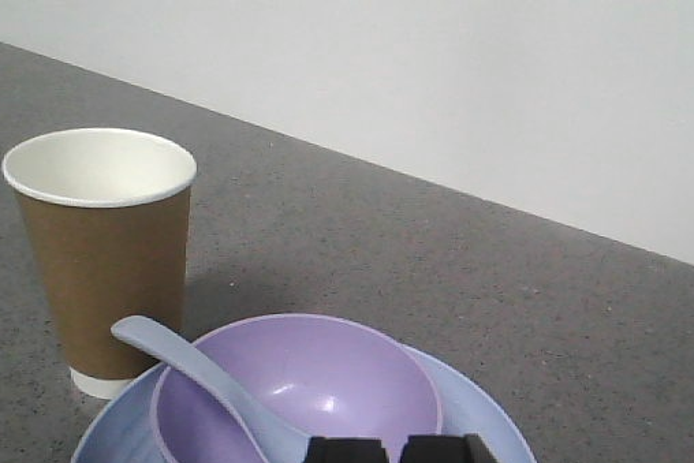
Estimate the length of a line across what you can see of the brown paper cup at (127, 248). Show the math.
Actual size ≈ 7.3 cm
Edges: (43, 277), (185, 229)
Size in pixels = √((185 - 43)² + (277 - 229)²) = 150 px
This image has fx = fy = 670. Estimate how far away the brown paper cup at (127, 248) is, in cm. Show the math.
Distance = focal length · actual size / size in pixels = 670 · 7.3 / 150 = 32.6 cm
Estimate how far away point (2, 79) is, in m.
0.76
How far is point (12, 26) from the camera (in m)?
0.86
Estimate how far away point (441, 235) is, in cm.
60.1
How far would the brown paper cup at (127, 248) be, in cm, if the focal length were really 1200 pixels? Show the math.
Distance = focal length · actual size / size in pixels = 1200 · 7.3 / 150 = 58.4 cm
